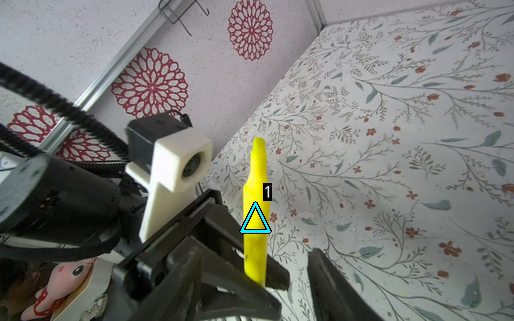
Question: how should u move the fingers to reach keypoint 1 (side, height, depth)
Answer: 0.1 centimeters right, 1.5 centimeters up and 1.2 centimeters forward

